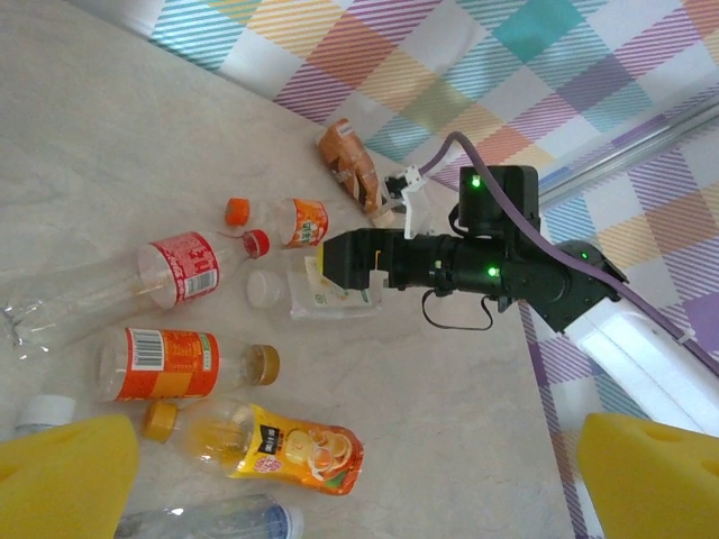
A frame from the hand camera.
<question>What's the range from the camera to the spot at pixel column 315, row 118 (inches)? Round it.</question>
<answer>Maybe 27 in.</answer>
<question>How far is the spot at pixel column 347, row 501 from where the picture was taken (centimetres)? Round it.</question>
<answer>I'd estimate 47 cm.</answer>
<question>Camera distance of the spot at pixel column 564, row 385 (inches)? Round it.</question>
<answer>Approximately 34 in.</answer>
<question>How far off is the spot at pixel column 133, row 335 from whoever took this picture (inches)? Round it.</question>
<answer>The depth is 13 in.</answer>
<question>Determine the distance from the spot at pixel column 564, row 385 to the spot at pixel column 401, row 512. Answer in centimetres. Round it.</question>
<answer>I'd say 50 cm.</answer>
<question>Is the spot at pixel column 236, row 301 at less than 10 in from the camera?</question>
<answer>no</answer>
